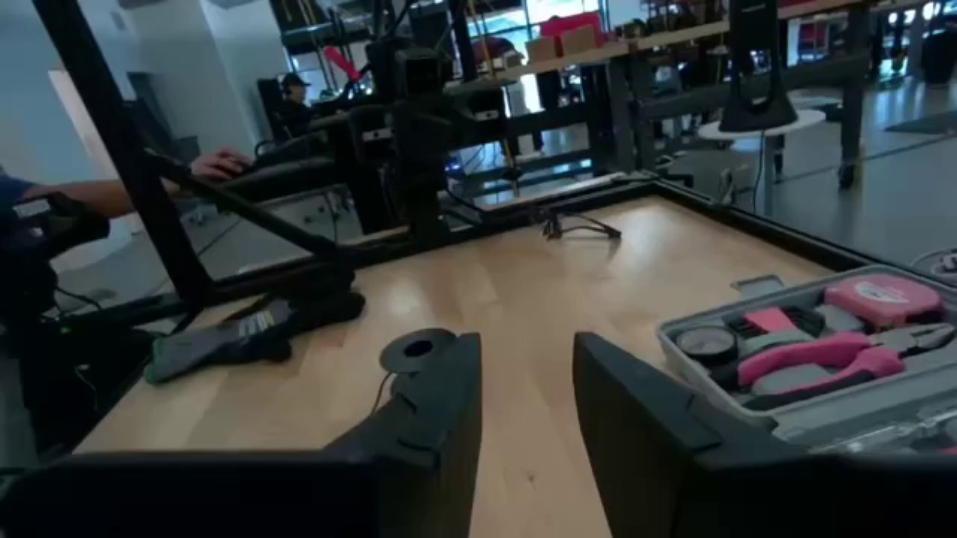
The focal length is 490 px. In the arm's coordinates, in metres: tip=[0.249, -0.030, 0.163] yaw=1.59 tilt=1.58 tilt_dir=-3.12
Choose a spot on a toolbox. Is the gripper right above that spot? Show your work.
Toolbox: pixel (856, 328)
Going straight down, the gripper lands: below the picture
Offset right in the picture ≈ 0.224 m
Offset up in the picture ≈ 0.214 m
Picture right, in the arm's axes = (cos(yaw), sin(yaw)) = (cos(1.59), sin(1.59)) = (-0.019, 1.000)
Picture up, in the arm's axes = (-sin(yaw), cos(yaw)) = (-1.000, -0.019)
Move = offset right × picture right + offset up × picture up = 0.224 × (-0.019, 1.000) + 0.214 × (-1.000, -0.019) = (-0.218, 0.220) m
Target = tip + move = (0.249, -0.030) + (-0.218, 0.220) = (0.031, 0.190) m
Distance to move = √((-0.218)² + 0.220²) = 0.310 m
Lined up (within 0.02 m)? 0.310 ≥ 0.02, so no
